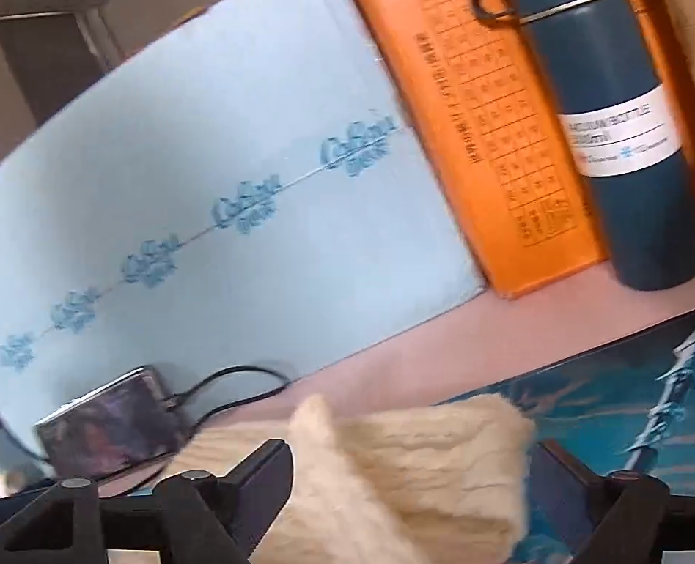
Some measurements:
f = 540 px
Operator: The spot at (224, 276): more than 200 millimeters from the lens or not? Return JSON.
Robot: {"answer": true}
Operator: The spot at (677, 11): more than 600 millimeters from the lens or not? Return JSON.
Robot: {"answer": false}
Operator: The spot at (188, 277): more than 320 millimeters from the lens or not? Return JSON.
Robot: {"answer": true}
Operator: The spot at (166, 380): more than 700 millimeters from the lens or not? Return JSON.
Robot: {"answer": false}
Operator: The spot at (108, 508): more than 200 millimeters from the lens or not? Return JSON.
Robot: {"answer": false}
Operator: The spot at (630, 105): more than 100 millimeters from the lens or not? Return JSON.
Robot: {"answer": true}
